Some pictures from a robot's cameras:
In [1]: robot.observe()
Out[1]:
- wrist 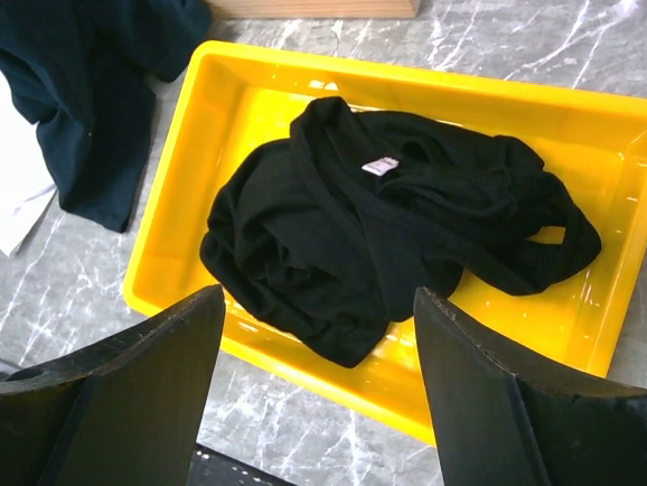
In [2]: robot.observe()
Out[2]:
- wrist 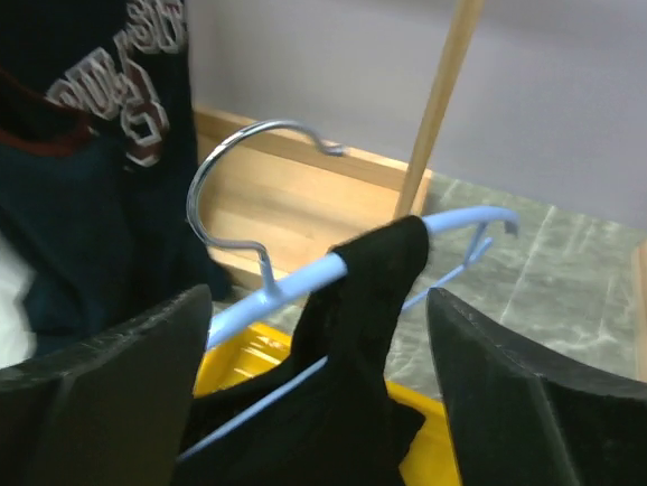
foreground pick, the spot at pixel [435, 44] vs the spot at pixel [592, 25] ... spot at pixel [592, 25]
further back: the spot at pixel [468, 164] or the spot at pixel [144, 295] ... spot at pixel [468, 164]
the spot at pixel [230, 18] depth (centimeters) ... 59
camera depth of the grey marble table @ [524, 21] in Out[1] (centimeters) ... 35
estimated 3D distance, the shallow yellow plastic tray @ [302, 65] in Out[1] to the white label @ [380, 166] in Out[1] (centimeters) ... 11
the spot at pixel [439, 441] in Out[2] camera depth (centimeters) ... 48
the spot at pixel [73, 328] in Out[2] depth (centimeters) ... 45
